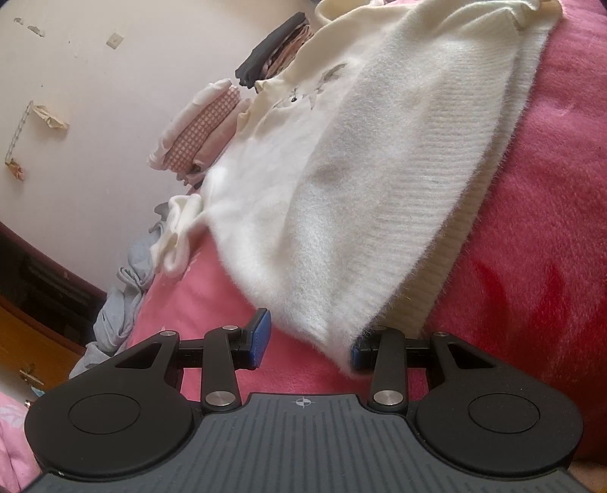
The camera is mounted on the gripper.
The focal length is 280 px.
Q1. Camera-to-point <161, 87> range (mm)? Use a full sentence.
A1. Relative to the camera, point <161, 87> sits at a depth of 1258 millimeters.

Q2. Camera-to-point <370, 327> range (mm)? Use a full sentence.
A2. Relative to the camera, point <370, 327> sits at a depth of 113 millimeters.

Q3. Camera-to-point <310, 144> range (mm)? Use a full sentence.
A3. Relative to the camera, point <310, 144> sits at a depth of 278 millimeters.

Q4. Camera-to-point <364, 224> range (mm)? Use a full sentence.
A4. Relative to the camera, point <364, 224> sits at a depth of 151 millimeters.

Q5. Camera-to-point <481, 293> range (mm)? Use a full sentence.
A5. Relative to the camera, point <481, 293> sits at a depth of 105 millimeters.

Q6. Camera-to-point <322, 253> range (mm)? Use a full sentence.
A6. Relative to the camera, point <322, 253> sits at a depth of 161 millimeters.

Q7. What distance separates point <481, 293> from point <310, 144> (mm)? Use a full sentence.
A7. The segment joining point <481, 293> and point <310, 144> has a length of 226 millimeters.

